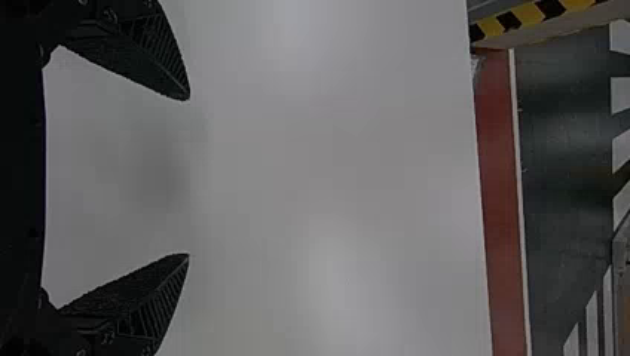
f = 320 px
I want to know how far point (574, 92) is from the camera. around 146.7 inches
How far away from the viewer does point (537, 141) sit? around 117.0 inches
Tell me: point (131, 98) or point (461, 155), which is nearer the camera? point (131, 98)
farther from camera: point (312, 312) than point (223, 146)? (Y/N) Y
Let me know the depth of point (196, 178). around 9.0 inches
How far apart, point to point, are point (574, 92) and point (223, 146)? around 187.6 inches
